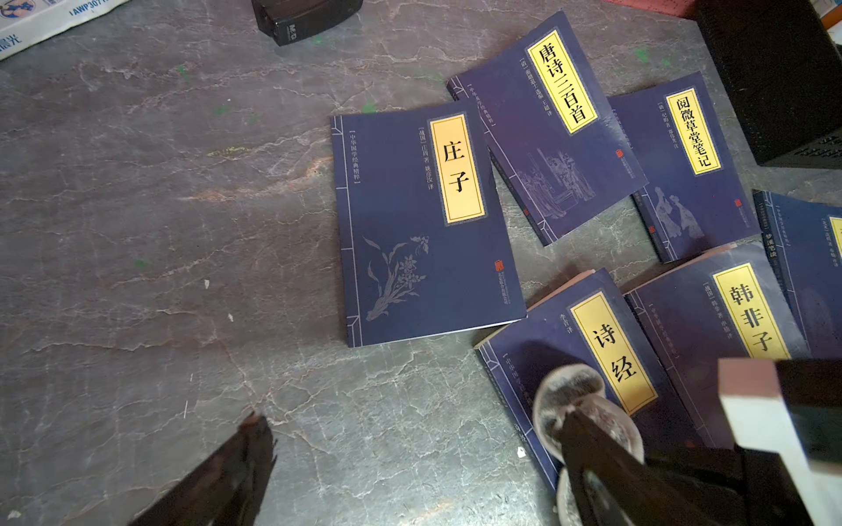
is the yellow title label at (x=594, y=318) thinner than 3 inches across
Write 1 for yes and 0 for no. 1
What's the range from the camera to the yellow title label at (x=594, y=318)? 9.9 inches.
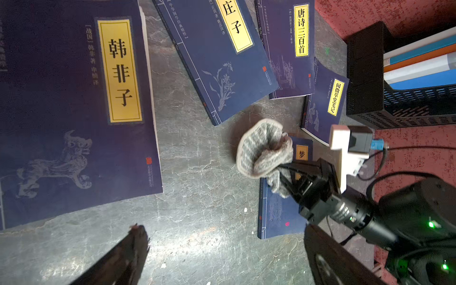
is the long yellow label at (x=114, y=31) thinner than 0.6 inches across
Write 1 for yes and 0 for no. 0
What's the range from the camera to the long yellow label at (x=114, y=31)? 6.2 inches.
